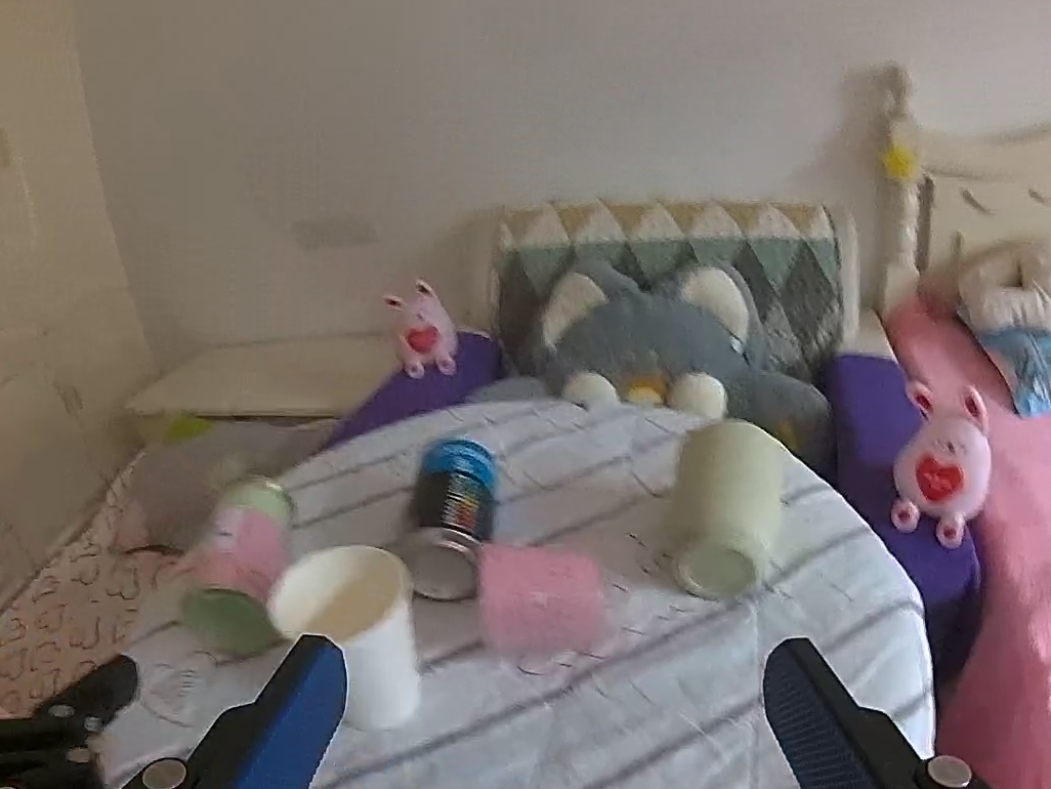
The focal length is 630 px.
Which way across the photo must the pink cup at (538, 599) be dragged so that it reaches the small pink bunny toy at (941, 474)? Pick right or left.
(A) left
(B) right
B

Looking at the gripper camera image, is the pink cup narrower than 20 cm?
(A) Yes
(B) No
A

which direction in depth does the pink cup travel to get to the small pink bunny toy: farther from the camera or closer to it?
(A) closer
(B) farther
B

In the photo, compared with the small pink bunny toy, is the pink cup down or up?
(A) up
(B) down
B

